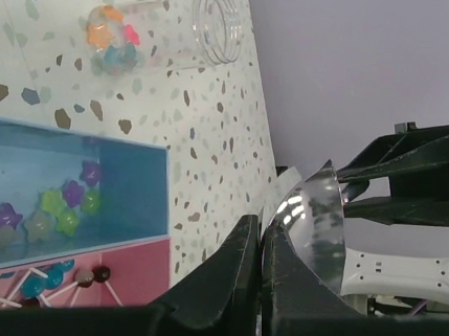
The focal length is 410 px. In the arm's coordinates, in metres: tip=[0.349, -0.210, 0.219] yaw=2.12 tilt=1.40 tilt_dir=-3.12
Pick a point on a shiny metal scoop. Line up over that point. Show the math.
Shiny metal scoop: at (310, 214)
Where the gripper would land: (262, 222)
Error right in the image ≈ 0.007 m
Error up in the image ≈ 0.003 m
Image right, in the arm's axes = (cos(yaw), sin(yaw)) = (cos(2.12), sin(2.12)) = (-0.522, 0.853)
Image up, in the arm's axes = (-sin(yaw), cos(yaw)) = (-0.853, -0.522)
Move = error right · image right + error up · image up = 0.007 · (-0.522, 0.853) + 0.003 · (-0.853, -0.522) = (-0.006, 0.004) m
Goal = tip + move = (0.349, -0.210) + (-0.006, 0.004) = (0.343, -0.206) m
Length of the move = √((-0.006)² + 0.004²) = 0.007 m
Lined up to begin with (within 0.02 m)? 0.007 < 0.02, so yes
